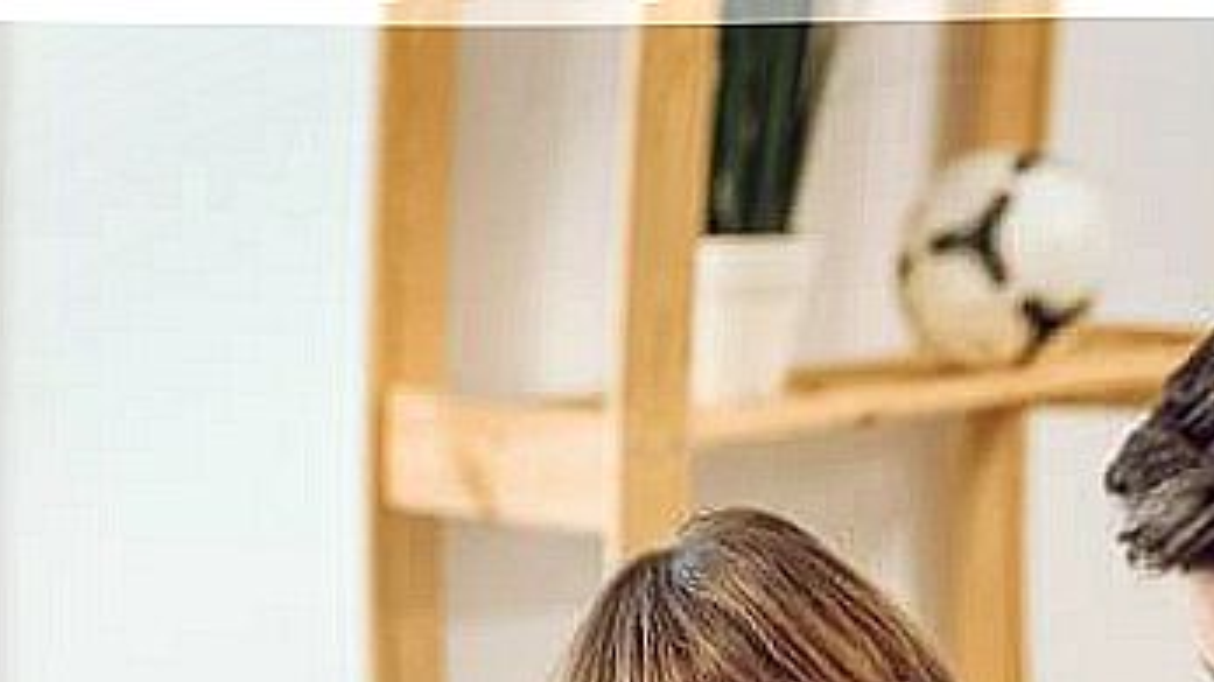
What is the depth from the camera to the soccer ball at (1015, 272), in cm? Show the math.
Edges: (1001, 150), (1001, 365)
True size across the view ~ 15.6 cm
Size in the image = 365 - 150 = 215 px
Focal length ~ 6110 px
Distance = focal length * true size / size in the image = 6110 * 15.6 / 215 = 443.3 cm
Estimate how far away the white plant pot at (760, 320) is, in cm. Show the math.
Edges: (750, 235), (750, 403)
True size across the view ~ 11.6 cm
Size in the image = 403 - 235 = 168 px
Distance = focal length * true size / size in the image = 6110 * 11.6 / 168 = 421.9 cm
